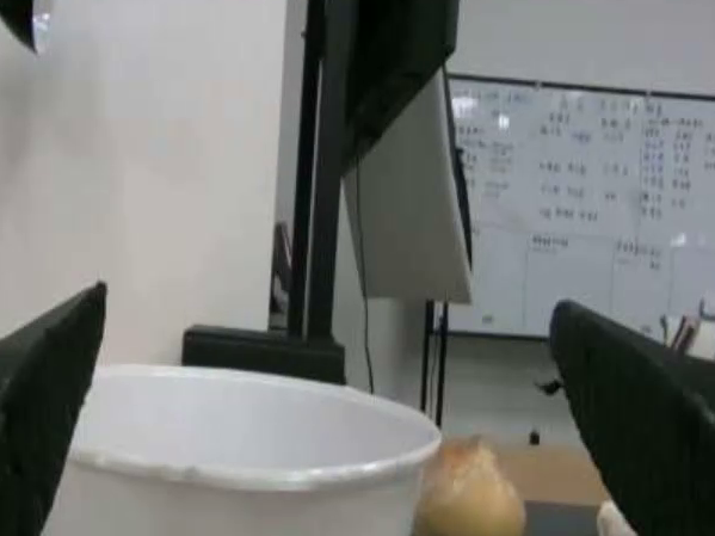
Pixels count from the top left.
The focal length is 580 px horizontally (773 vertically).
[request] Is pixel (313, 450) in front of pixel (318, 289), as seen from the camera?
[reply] Yes
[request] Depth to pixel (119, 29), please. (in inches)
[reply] 30.7 inches
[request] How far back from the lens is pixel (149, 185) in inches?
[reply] 30.8 inches
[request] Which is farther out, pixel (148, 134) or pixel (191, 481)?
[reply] Pixel (148, 134)
